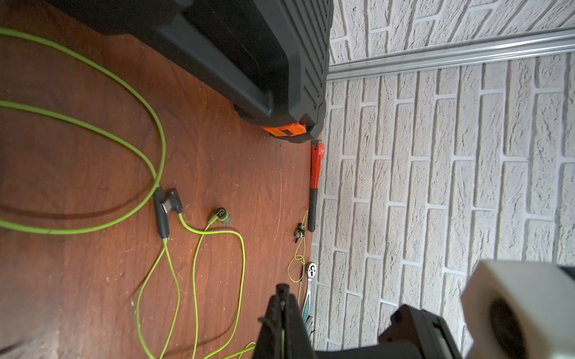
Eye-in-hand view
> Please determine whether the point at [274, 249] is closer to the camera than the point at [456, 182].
Yes.
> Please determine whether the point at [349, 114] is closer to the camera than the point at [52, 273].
No.
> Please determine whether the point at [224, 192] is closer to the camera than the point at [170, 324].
No.
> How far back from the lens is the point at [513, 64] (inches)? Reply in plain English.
The camera's distance to the point at [513, 64] comes out to 19.4 in.
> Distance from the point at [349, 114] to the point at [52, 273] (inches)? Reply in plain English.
The distance separating the point at [52, 273] and the point at [349, 114] is roughly 25.9 in.
